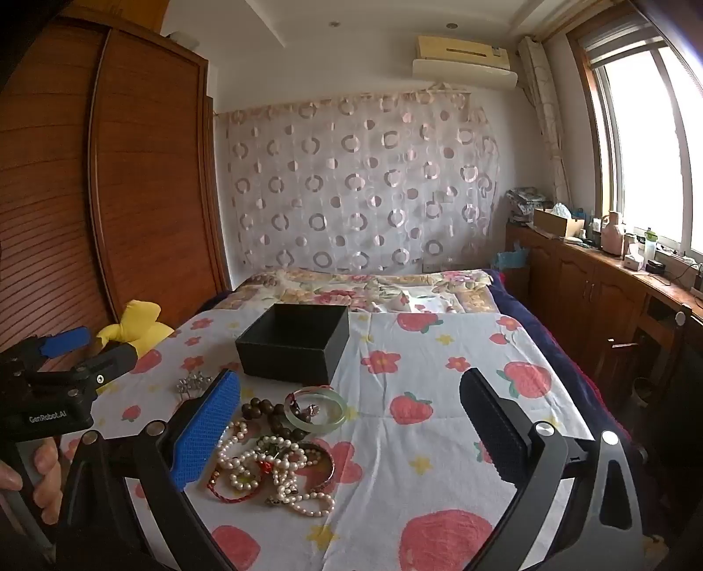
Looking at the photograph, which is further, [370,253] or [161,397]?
[370,253]

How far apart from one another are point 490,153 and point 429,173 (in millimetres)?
573

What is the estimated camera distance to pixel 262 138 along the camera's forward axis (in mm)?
1904

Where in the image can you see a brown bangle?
[325, 468]

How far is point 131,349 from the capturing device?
0.14m

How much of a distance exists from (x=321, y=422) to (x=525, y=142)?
252.2 cm

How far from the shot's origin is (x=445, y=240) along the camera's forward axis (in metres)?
2.08

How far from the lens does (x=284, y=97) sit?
1770 mm

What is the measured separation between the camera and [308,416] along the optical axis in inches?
10.71

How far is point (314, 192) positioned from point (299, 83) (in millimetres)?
1011

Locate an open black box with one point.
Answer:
(295,343)

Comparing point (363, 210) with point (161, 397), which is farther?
point (363, 210)

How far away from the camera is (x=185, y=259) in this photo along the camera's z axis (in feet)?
3.60

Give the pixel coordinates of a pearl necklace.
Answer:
(263, 470)

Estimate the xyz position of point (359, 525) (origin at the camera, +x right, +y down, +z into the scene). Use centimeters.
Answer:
(0.7, 18.3, 15.8)

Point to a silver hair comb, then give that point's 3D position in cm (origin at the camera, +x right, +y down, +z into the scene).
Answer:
(193,382), at (-23.0, 12.6, 33.4)

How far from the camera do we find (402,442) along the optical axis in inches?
9.43

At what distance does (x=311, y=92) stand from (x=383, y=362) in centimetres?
226.5

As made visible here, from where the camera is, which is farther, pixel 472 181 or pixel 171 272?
pixel 472 181

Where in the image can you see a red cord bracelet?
[231,494]

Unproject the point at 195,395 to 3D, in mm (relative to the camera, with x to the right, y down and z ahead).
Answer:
(-211, 134, 307)

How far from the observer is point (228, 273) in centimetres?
236.5

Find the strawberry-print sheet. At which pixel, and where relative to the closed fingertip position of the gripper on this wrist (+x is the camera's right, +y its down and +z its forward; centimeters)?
(439,374), offset (11.7, 6.6, 20.6)
